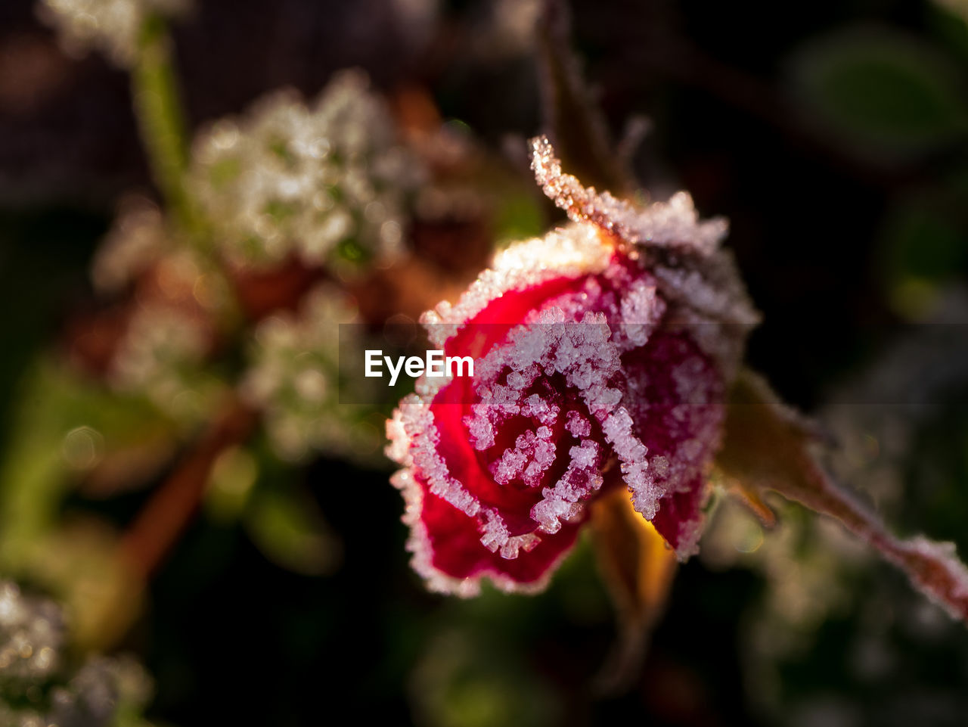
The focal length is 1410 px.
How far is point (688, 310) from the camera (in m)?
0.088
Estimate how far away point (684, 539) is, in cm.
8.2
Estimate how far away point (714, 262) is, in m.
0.090
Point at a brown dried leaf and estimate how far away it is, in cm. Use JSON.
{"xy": [630, 580], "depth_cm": 9.6}
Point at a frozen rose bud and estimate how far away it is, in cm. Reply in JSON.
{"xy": [573, 391], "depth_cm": 8.1}
